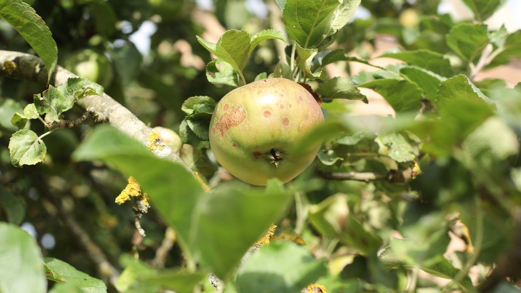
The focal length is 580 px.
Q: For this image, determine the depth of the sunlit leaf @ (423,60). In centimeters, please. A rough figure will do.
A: Looks like 46 cm.
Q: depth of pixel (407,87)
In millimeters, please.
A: Roughly 411 mm from the viewpoint.
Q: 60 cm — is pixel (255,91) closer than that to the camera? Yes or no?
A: yes
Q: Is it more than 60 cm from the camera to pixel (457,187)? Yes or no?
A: no
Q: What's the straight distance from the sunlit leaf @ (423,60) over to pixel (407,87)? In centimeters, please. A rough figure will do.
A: My estimate is 6 cm.
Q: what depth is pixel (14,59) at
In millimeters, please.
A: Depth: 413 mm.
